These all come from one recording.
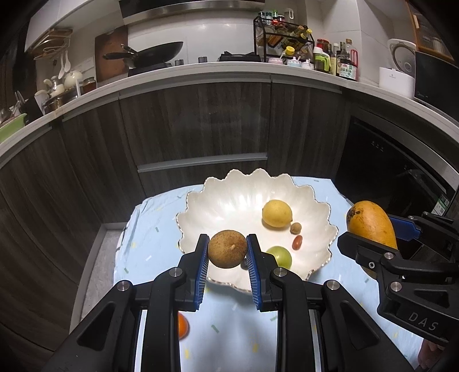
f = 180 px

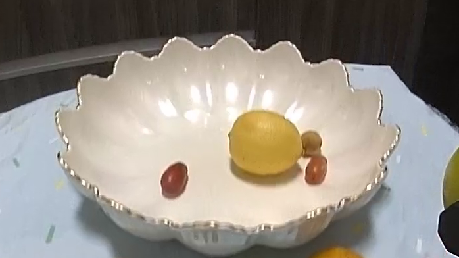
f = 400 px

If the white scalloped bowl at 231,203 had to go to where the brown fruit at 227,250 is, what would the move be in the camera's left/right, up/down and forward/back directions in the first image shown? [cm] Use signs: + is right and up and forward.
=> -1.0, -1.4, -29.0
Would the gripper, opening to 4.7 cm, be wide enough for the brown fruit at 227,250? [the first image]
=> yes
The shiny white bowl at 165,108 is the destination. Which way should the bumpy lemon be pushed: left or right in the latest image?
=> left
